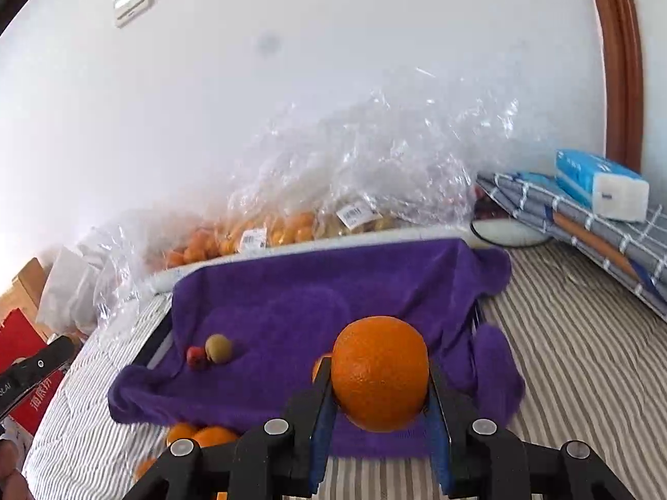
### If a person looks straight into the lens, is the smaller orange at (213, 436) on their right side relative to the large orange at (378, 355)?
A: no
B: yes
B

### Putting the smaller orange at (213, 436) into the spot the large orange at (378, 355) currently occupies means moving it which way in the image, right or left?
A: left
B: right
B

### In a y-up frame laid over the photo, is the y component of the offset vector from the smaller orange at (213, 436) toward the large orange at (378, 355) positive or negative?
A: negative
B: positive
B

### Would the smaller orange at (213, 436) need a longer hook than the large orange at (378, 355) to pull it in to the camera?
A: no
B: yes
B

